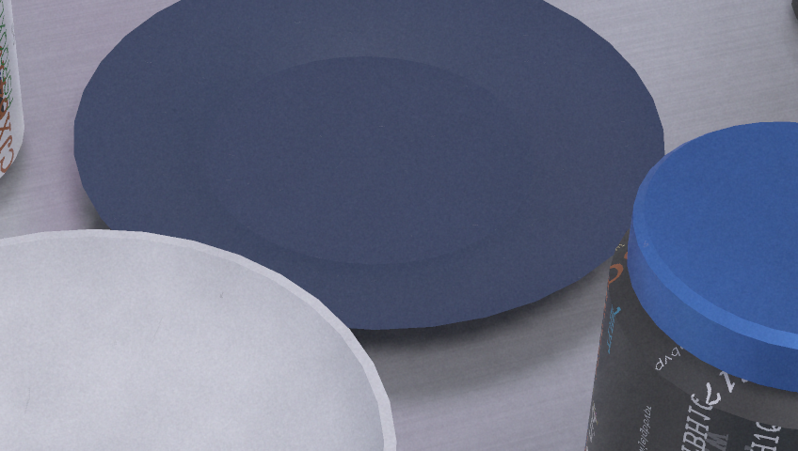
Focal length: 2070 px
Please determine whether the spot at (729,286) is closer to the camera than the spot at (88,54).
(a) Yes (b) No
(a) Yes
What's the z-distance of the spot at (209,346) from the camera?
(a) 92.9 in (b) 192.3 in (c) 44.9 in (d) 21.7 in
(d) 21.7 in
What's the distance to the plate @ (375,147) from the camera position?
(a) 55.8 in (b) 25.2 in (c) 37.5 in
(b) 25.2 in
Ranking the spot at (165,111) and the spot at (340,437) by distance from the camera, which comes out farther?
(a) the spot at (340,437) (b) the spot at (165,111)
(b) the spot at (165,111)
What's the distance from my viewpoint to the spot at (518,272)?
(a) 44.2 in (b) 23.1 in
(b) 23.1 in
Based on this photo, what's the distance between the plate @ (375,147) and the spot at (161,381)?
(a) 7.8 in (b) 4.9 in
(b) 4.9 in
